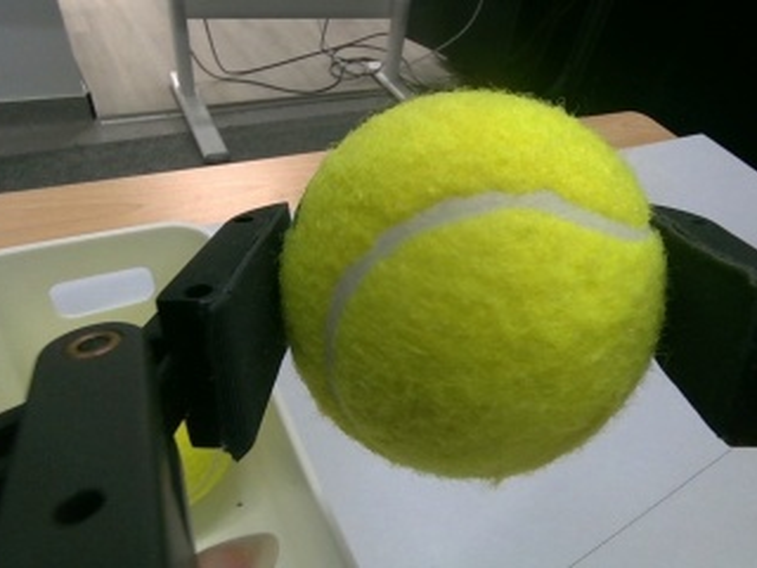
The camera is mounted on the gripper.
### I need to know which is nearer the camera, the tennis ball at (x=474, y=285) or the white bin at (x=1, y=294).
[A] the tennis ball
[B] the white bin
A

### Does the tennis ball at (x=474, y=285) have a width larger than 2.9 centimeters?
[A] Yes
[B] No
A

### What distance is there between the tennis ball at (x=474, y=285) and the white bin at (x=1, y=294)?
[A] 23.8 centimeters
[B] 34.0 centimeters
A

